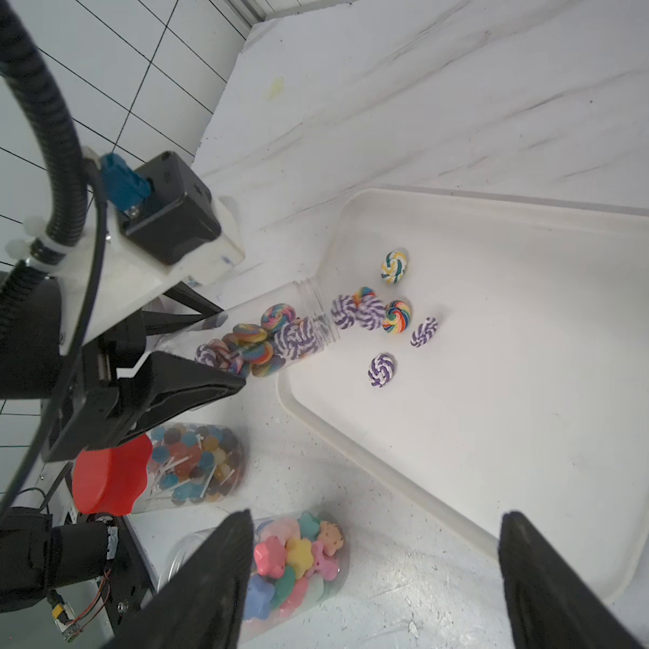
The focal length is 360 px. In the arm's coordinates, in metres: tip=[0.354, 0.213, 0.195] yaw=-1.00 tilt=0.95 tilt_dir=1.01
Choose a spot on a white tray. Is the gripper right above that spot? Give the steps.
White tray: at (531, 415)
Going straight down, the gripper lands at: (514, 497)
Gap right in the picture: about 0.018 m
Gap up in the picture: about 0.048 m
Picture right, in the arm's axes = (cos(yaw), sin(yaw)) = (cos(-1.00), sin(-1.00)) = (0.540, -0.841)
Picture up, in the arm's axes = (-sin(yaw), cos(yaw)) = (0.841, 0.540)
Move = gap right * picture right + gap up * picture up = 0.018 * (0.540, -0.841) + 0.048 * (0.841, 0.540) = (0.050, 0.011) m
Goal = tip + move = (0.354, 0.213) + (0.050, 0.011) = (0.404, 0.224) m
Distance to move = sqrt(0.050^2 + 0.011^2) = 0.051 m
Lined up (within 0.02 m)? 0.051 >= 0.02, so no
